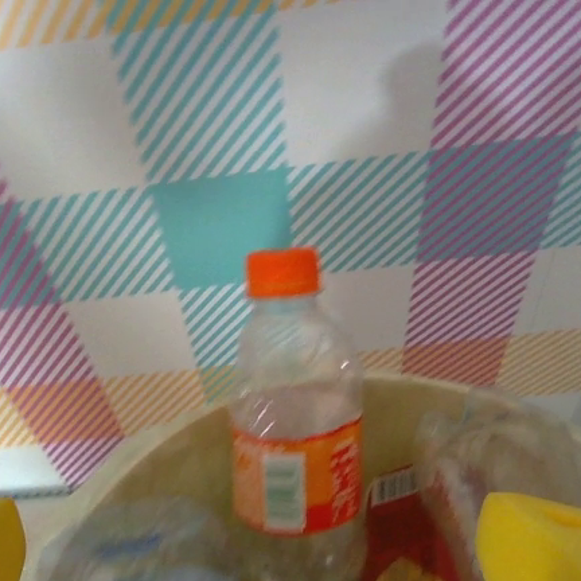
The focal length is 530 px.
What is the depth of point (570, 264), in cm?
38.7
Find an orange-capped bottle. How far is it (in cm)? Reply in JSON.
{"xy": [293, 431], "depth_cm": 20.3}
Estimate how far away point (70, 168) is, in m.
0.32
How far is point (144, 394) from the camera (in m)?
0.47
